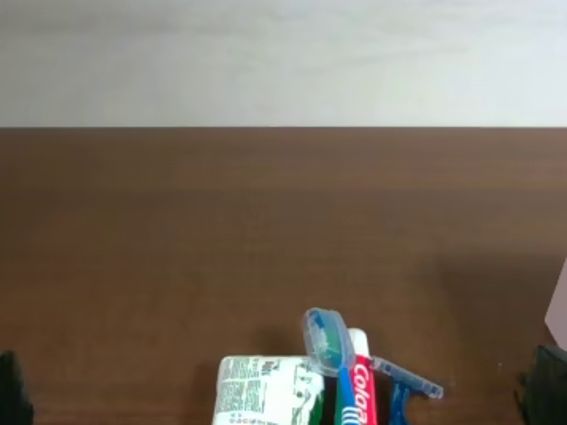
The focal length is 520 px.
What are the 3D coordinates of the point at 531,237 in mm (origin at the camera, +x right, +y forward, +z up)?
(206, 430, -20)

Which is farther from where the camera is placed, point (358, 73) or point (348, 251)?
point (358, 73)

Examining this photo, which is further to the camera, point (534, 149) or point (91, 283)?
point (534, 149)

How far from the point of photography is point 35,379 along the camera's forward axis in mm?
309

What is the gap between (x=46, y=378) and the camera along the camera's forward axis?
0.310 m

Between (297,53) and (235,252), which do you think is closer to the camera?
(235,252)

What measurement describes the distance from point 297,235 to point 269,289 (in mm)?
72

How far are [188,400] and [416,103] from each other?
0.450 m

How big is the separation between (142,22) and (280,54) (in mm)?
159

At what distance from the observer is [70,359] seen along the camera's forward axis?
322 mm

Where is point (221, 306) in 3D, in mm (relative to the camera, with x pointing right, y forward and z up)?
(-43, 361, -65)

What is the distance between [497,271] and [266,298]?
0.581 ft

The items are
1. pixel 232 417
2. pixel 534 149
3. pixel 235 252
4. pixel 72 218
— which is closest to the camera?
pixel 232 417

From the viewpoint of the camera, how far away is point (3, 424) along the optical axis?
8.8 centimetres

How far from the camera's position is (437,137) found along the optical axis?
1.973ft

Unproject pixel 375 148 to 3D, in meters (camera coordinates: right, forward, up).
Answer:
(0.103, 0.577, 0.072)

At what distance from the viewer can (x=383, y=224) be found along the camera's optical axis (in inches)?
17.64

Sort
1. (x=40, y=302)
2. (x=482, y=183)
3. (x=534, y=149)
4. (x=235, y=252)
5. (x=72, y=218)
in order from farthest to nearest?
1. (x=534, y=149)
2. (x=482, y=183)
3. (x=72, y=218)
4. (x=235, y=252)
5. (x=40, y=302)

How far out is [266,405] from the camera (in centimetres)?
25.7

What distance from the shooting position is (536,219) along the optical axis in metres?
0.451

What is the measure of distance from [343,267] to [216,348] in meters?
0.121

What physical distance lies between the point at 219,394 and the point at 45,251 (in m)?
0.230

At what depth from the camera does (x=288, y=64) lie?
1.940 ft
